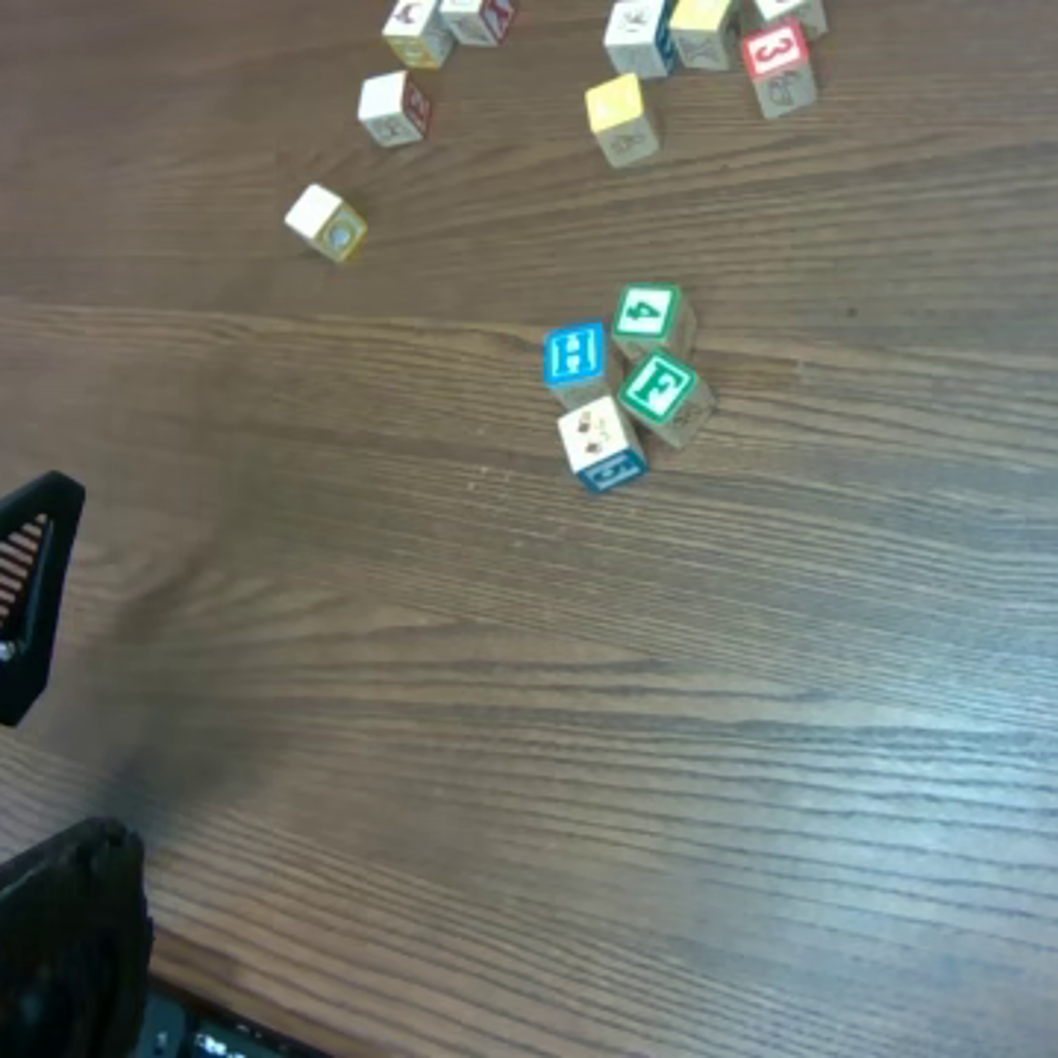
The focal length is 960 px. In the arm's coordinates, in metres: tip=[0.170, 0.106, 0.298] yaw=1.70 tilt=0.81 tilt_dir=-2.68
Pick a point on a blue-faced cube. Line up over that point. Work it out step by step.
Blue-faced cube: at (595, 427)
Going straight down, the gripper lands at: (897, 853)
Gap right in the image ≈ -0.123 m
Gap up in the image ≈ 0.188 m
Image right, in the arm's axes = (cos(yaw), sin(yaw)) = (cos(1.70), sin(1.70)) = (-0.129, 0.992)
Image up, in the arm's axes = (-sin(yaw), cos(yaw)) = (-0.992, -0.129)
Move = gap right · image right + gap up · image up = -0.123 · (-0.129, 0.992) + 0.188 · (-0.992, -0.129) = (-0.171, -0.146) m
New position = tip + move = (0.170, 0.106) + (-0.171, -0.146) = (-0.001, -0.040) m
Distance to move = √((-0.171)² + (-0.146)²) = 0.225 m
Lined up to begin with (within 0.02 m)? 0.225 ≥ 0.02, so no
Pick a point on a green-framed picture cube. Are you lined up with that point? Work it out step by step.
Green-framed picture cube: at (653, 327)
Going straight down, the gripper lands at: (897, 853)
Gap right in the image ≈ -0.094 m
Gap up in the image ≈ 0.236 m
Image right, in the arm's axes = (cos(yaw), sin(yaw)) = (cos(1.70), sin(1.70)) = (-0.129, 0.992)
Image up, in the arm's axes = (-sin(yaw), cos(yaw)) = (-0.992, -0.129)
Move = gap right · image right + gap up · image up = -0.094 · (-0.129, 0.992) + 0.236 · (-0.992, -0.129) = (-0.222, -0.124) m
New position = tip + move = (0.170, 0.106) + (-0.222, -0.124) = (-0.052, -0.018) m
Distance to move = √((-0.222)² + (-0.124)²) = 0.254 m
Lined up (within 0.02 m)? 0.254 ≥ 0.02, so no
